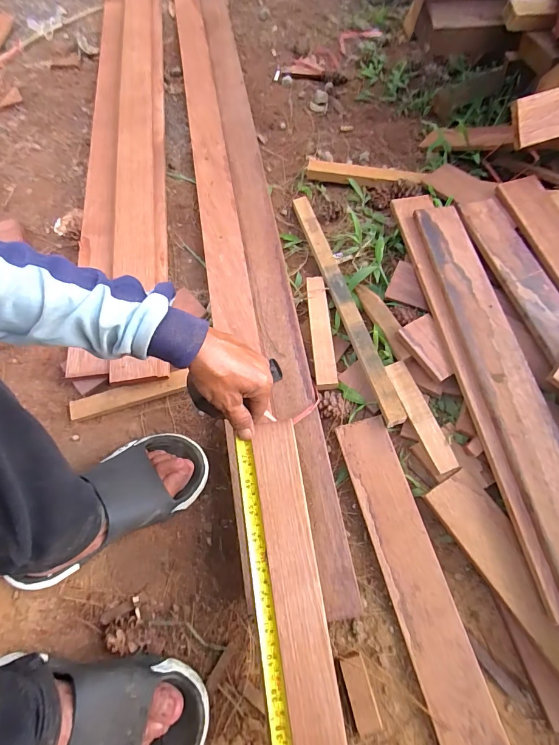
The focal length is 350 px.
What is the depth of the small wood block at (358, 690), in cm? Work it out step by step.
Endpoints: (349, 654), (372, 735)
True size ≈ 8.8 cm
Apparent size = √((372 - 349)² + (735 - 654)²) = 84 px
Depth = focal length × true size / apparent size = 350 × 8.8 / 84 = 36.7 cm
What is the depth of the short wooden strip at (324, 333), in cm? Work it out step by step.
Endpoints: (315, 277), (327, 390)
True size ≈ 17.2 cm
Apparent size = √((327 - 315)² + (390 - 277)²) = 114 px
Depth = focal length × true size / apparent size = 350 × 17.2 / 114 = 52.8 cm
